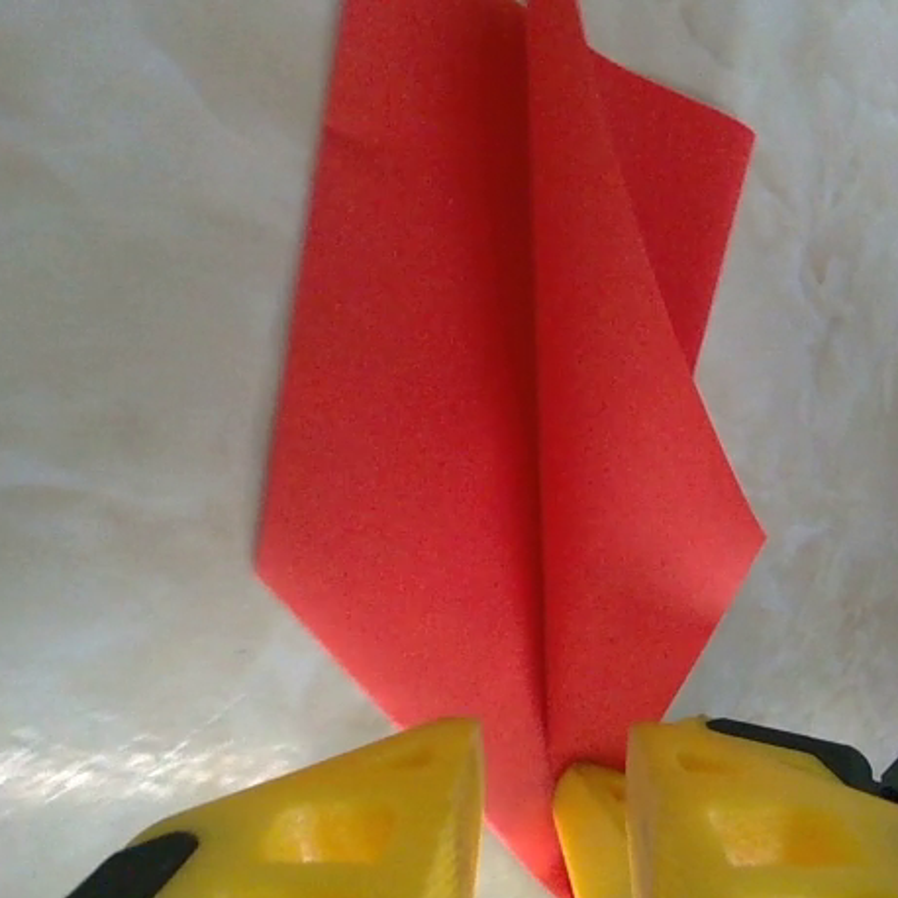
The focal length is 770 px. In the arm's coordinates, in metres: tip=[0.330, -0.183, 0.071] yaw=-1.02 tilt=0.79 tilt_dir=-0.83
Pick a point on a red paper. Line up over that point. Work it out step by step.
Red paper: pixel (512, 530)
Going straight down, the gripper lands at: (325, 602)
Gap right in the picture ≈ 0.041 m
Gap up in the picture ≈ 0.003 m
Picture right, in the arm's axes = (cos(yaw), sin(yaw)) = (cos(-1.02), sin(-1.02)) = (0.523, -0.852)
Picture up, in the arm's axes = (-sin(yaw), cos(yaw)) = (0.852, 0.523)
Move = gap right × picture right + gap up × picture up = 0.041 × (0.523, -0.852) + 0.003 × (0.852, 0.523) = (0.024, -0.033) m
Target = tip + move = (0.330, -0.183) + (0.024, -0.033) = (0.354, -0.216) m
Distance to move = √(0.024² + (-0.033)²) = 0.041 m
Lined up before moving (within 0.02 m)? 0.041 ≥ 0.02, so no
